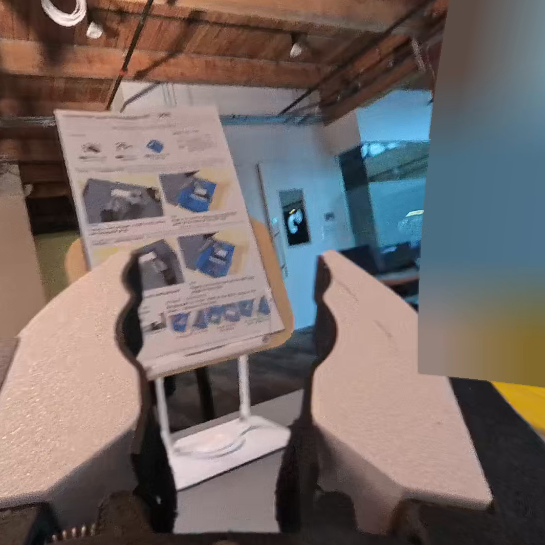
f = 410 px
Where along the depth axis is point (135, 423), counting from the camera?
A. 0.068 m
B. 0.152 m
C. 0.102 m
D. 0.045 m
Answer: A.
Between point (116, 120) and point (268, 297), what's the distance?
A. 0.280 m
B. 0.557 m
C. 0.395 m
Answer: C.
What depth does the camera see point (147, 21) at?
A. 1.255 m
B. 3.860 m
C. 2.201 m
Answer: B.
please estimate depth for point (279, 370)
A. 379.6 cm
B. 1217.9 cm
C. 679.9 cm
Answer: A.
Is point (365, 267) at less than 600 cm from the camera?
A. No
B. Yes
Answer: B.
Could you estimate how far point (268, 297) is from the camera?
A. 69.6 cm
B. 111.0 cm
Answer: A.
